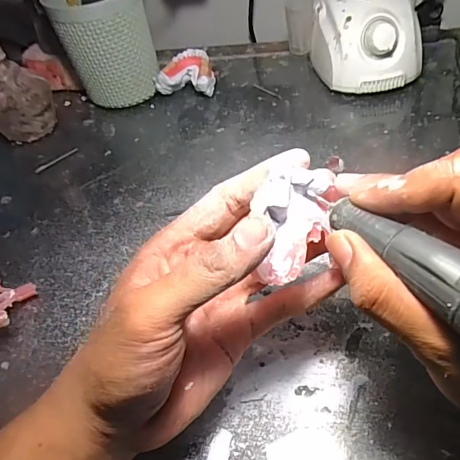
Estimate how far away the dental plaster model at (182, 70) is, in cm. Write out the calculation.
Edge pixels: (155, 78), (216, 78)
Actual size ~ 7.0 cm
Size in the image = 216 - 155 = 61 px
Focal length ~ 430 px
Depth = focal length * actual size / size in the image = 430 * 7.0 / 61 = 49.3 cm
